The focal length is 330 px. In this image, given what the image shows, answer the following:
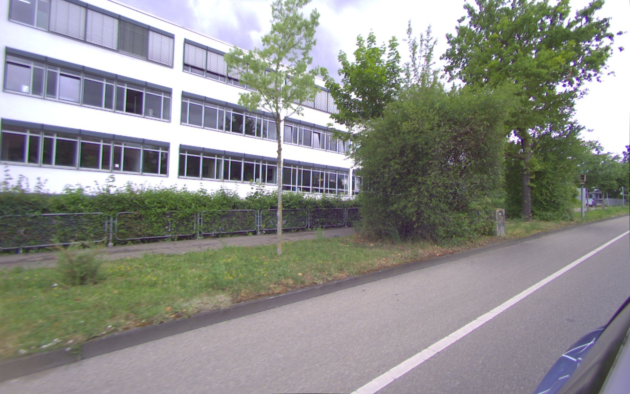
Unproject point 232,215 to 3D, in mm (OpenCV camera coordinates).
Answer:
(-2888, 802, 11993)

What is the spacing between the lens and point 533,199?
1747 centimetres

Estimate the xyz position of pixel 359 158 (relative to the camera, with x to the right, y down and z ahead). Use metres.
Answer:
(1.51, -1.03, 10.05)

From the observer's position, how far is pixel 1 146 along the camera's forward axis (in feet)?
58.4

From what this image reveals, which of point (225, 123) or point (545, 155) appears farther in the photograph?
point (225, 123)

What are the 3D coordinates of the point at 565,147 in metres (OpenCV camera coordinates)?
(14.11, -2.44, 18.03)

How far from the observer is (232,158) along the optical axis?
27.8 metres

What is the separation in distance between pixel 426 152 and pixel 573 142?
14656 millimetres

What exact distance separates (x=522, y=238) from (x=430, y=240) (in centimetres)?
437

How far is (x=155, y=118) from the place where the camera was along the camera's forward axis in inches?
863

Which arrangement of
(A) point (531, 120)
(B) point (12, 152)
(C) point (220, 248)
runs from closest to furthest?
(C) point (220, 248), (A) point (531, 120), (B) point (12, 152)

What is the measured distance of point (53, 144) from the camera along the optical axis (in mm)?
22811

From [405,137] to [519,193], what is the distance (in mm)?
15508

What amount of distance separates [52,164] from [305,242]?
57.9 ft

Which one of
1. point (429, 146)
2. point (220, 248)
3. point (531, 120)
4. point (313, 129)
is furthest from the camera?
point (313, 129)

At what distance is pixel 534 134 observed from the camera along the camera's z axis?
56.3 feet

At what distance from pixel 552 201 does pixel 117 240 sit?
21.4m

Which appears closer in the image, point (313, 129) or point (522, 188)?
point (522, 188)

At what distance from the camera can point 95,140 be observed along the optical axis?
21.3m

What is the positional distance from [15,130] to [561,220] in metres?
31.1

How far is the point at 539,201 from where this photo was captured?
745 inches

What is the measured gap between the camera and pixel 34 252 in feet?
27.8

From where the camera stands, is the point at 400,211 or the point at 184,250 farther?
the point at 400,211
